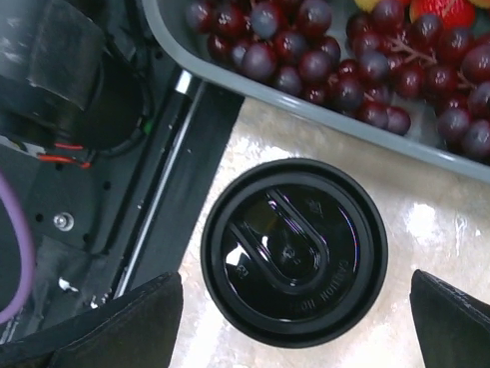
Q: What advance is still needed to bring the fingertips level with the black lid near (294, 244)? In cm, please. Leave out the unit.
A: 3.0
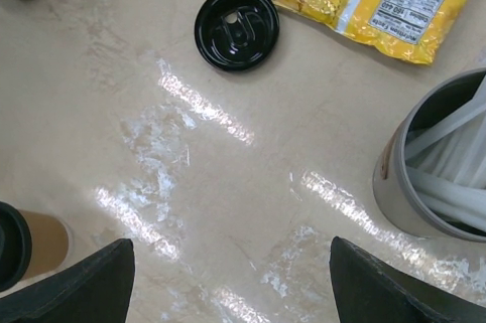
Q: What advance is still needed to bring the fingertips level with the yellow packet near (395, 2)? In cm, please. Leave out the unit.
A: 29.9
